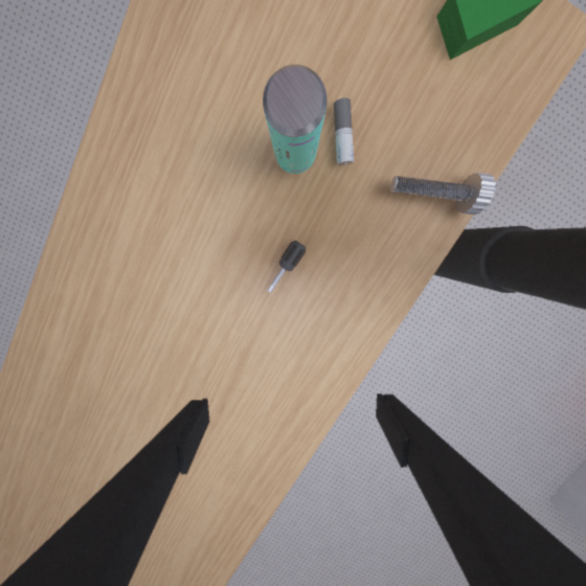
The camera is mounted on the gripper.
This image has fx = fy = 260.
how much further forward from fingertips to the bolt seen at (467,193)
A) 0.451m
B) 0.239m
B) 0.239m
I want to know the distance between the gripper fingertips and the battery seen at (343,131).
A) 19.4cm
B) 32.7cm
B) 32.7cm
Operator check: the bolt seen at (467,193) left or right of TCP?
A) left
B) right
B) right
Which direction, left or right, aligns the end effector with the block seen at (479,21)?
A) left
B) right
B) right
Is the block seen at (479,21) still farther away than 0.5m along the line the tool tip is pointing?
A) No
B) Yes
A) No
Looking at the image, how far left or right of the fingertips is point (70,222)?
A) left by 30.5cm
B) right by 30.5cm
A) left by 30.5cm
